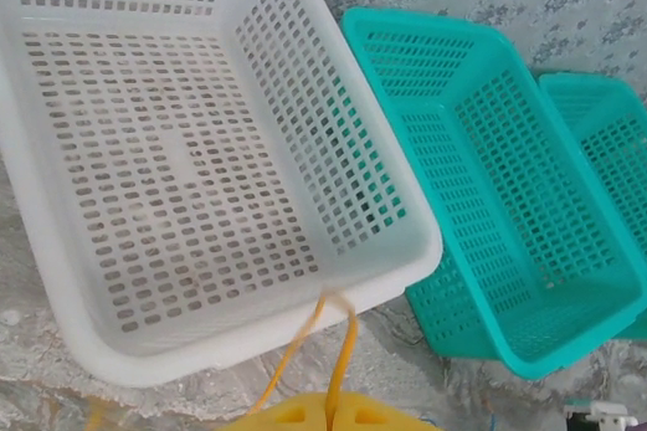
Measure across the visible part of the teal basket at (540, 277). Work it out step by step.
Actual size ≈ 35.5 cm
Edges: (403, 11), (564, 366)
Size in pixels = √((564 - 403)² + (366 - 11)²) = 390 px
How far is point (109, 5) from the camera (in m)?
0.415
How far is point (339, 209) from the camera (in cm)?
42.0
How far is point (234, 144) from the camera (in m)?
0.433
